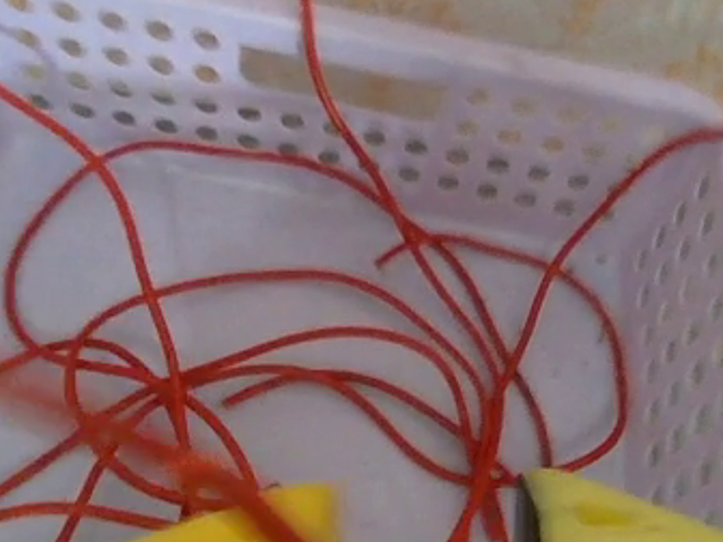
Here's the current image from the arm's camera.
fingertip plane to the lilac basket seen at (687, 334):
0.148 m
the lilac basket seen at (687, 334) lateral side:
Right
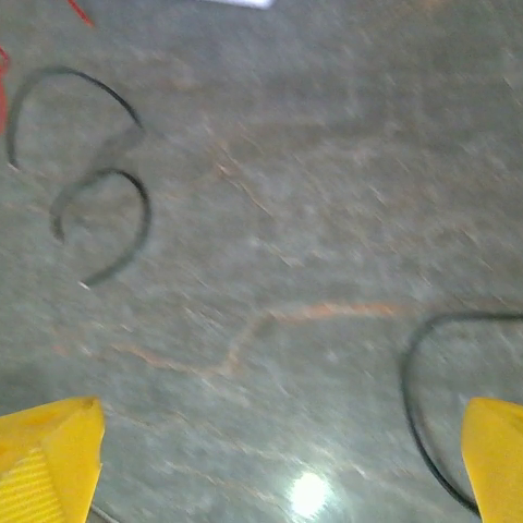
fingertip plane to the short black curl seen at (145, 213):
0.201 m
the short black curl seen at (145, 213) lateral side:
Left
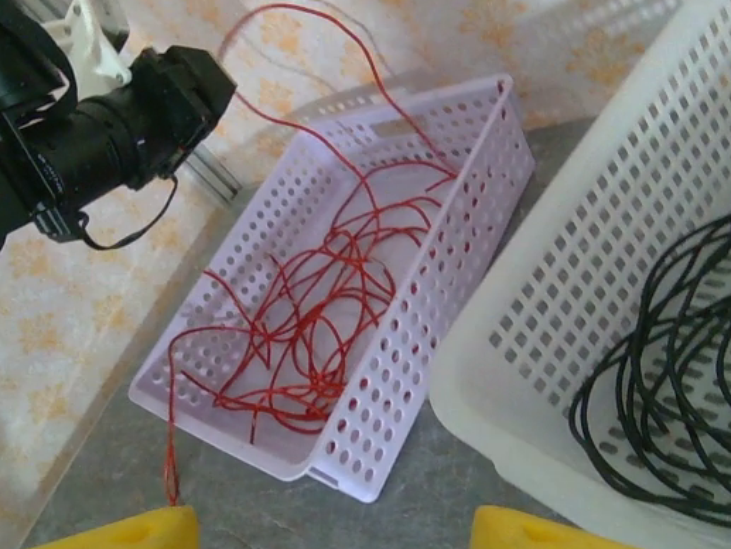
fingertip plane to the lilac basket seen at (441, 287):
0.290 m
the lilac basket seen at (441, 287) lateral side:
Right
